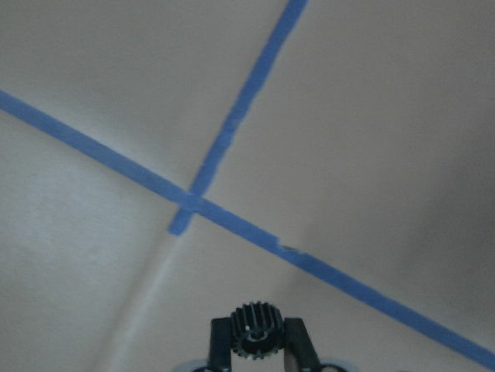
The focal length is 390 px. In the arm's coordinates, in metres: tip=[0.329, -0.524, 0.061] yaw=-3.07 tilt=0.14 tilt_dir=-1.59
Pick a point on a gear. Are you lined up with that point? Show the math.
Gear: at (256, 321)
Going straight down, the gripper lands at: (256, 342)
Gap right in the image ≈ 0.000 m
Gap up in the image ≈ 0.012 m
Image right, in the arm's axes = (cos(yaw), sin(yaw)) = (cos(-3.07), sin(-3.07)) = (-0.997, -0.072)
Image up, in the arm's axes = (-sin(yaw), cos(yaw)) = (0.072, -0.997)
Move = gap right × image right + gap up × image up = 0.000 × (-0.997, -0.072) + 0.012 × (0.072, -0.997) = (0.001, -0.012) m
Goal = tip + move = (0.329, -0.524) + (0.001, -0.012) = (0.330, -0.536) m
Length of the move = √(0.001² + (-0.012)²) = 0.012 m
Lined up (within 0.02 m)? 0.012 < 0.02, so yes
